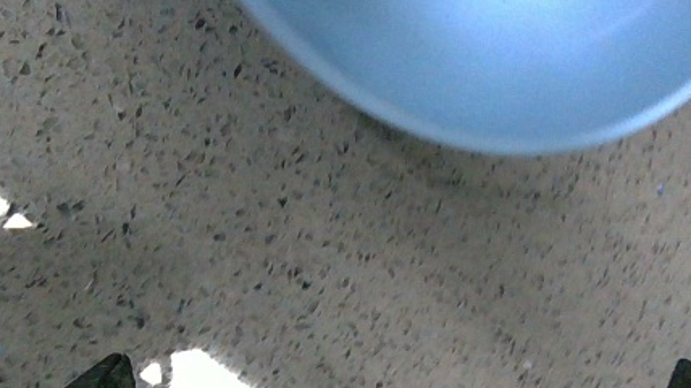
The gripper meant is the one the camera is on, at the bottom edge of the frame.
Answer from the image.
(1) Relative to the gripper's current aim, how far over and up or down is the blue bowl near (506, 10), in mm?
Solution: 34 millimeters right and 40 millimeters up
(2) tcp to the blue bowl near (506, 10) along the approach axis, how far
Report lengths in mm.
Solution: 98 millimeters
